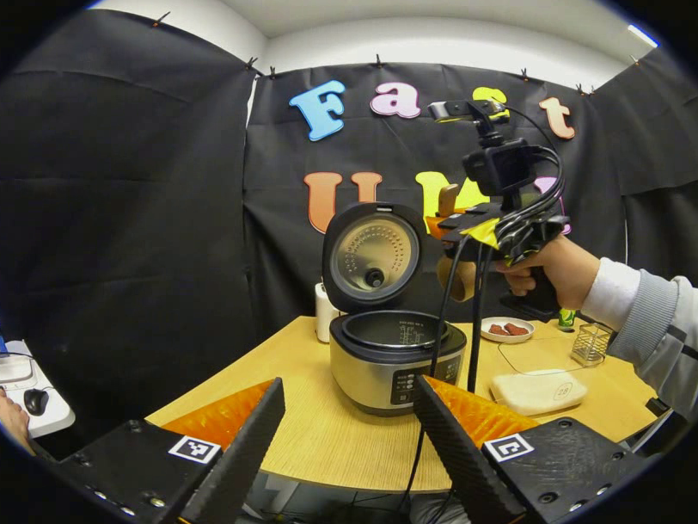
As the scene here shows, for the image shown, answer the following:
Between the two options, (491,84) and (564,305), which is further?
(491,84)

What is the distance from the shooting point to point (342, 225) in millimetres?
496

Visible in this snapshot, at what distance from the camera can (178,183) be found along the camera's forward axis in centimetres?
80.0

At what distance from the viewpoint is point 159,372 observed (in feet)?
2.38

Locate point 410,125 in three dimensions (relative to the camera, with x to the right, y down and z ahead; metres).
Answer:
(0.266, -0.683, 1.045)

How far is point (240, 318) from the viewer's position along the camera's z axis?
105.7 cm

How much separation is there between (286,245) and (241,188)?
346 mm

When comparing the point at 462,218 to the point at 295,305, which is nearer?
the point at 462,218

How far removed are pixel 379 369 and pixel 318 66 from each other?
1.48 metres

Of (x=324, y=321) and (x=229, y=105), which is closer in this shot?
(x=324, y=321)

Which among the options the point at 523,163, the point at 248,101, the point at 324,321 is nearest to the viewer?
the point at 523,163

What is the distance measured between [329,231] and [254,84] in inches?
46.47

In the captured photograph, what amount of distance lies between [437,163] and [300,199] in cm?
60.7

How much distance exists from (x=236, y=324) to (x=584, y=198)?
66.16 inches

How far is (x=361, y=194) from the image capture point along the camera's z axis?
3.586ft

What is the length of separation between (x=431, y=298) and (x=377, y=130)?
2.794ft

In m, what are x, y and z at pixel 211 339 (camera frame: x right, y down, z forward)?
(-0.538, 0.341, 0.936)

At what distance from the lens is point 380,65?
39.86 inches

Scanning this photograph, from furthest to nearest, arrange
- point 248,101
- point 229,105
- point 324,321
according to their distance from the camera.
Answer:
point 248,101
point 229,105
point 324,321

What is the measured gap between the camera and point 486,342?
0.71 m

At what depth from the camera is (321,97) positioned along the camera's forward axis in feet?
3.48

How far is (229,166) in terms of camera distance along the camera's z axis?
3.233ft

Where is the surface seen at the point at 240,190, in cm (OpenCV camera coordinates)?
(-45.8, -33.9, 105.1)
